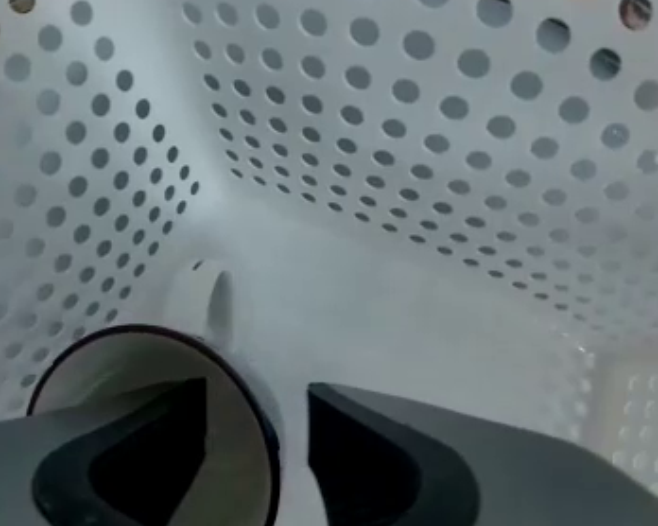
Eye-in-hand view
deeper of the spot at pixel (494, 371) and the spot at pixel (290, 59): the spot at pixel (494, 371)
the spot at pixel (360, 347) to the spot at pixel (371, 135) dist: 10.3cm
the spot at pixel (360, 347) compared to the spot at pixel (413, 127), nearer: the spot at pixel (413, 127)
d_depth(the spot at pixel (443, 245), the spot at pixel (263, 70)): 5.3cm
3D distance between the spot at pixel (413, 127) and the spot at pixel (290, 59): 4.8cm
